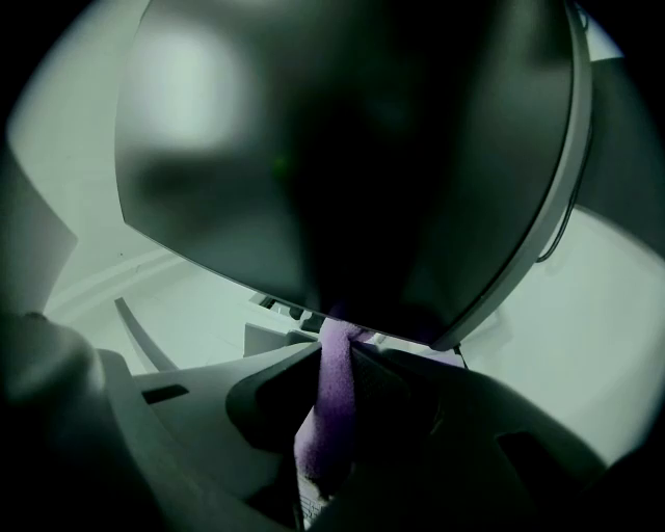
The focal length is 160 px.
<question>Pixel (280, 314): less than 1 m from camera?</question>
<answer>no</answer>
<question>Can you tell how far pixel (209, 297) is from the camera? (Unit: m) Reply in plain English.</question>
<answer>Measured from the camera, pixel (209, 297) is 1.61 m away.</answer>
<question>How far into the scene is pixel (268, 307), counting from the camera? (Unit: m) Reply in plain English.</question>
<answer>From where the picture was taken, pixel (268, 307) is about 2.33 m away.</answer>
